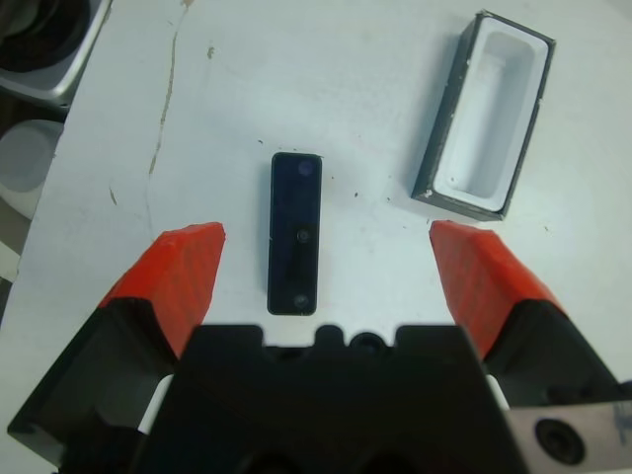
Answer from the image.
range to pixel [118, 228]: 17 cm
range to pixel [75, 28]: 22 cm
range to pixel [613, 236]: 18 cm
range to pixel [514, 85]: 16 cm
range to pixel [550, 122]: 18 cm
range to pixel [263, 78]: 17 cm
